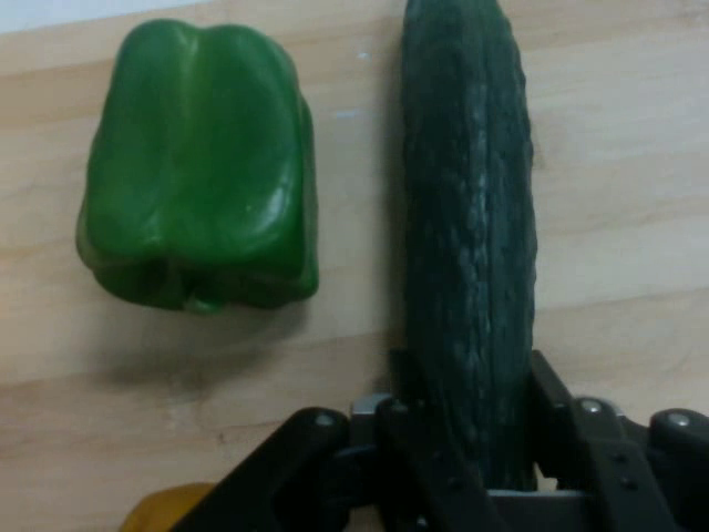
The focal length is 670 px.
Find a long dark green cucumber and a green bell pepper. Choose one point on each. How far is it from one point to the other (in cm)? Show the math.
Long dark green cucumber: at (471, 244), depth ≈ 15.8 cm
Green bell pepper: at (201, 166), depth ≈ 17.0 cm
Difference across the image ≈ 6.9 cm
Depth difference = 17.0 - 15.8 = 1.2 cm
Total distance = √(difference across the image² + depth difference²) = √(6.9² + 1.2²) = 7.0 cm
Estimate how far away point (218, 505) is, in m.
0.10
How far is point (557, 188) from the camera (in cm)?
22.6
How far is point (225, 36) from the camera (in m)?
0.18
